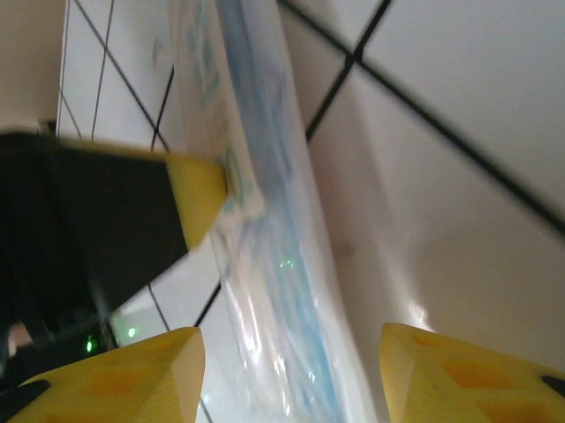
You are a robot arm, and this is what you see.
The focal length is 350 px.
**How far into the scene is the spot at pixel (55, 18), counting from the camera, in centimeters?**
Close to 36.9 centimeters.

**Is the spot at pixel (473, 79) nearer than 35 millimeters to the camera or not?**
No.

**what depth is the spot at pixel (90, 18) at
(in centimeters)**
I'd estimate 27.1 centimeters.

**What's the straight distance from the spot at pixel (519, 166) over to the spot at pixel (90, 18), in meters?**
approx 0.315 meters

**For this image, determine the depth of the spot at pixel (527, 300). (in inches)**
Somewhere near 3.2 inches.

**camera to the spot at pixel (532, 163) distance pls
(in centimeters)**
Estimated at 7.7 centimeters.

